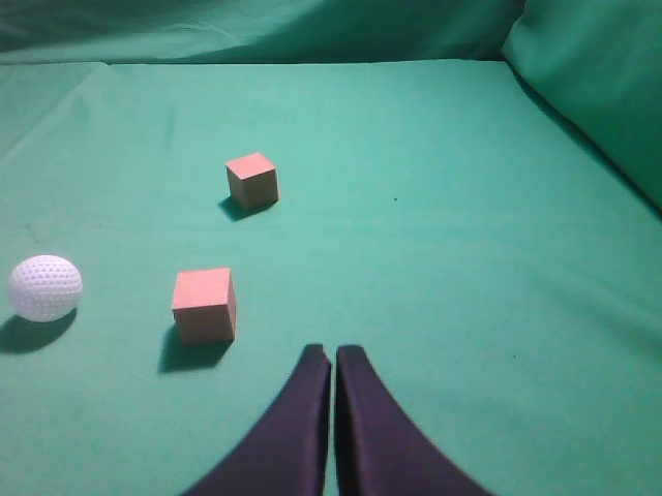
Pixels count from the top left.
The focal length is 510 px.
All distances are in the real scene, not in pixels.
- range the spot at pixel (55,33) to the spot at pixel (193,389): 61.4 cm
- the spot at pixel (313,162) distance to camera: 45.6 cm
- the spot at pixel (190,282) camera range: 29.0 cm
- the spot at pixel (193,389)/the spot at pixel (149,113) closer to camera: The spot at pixel (193,389)
- depth reading for the spot at pixel (239,329): 30.2 cm
- camera range to the spot at pixel (112,93): 60.5 cm
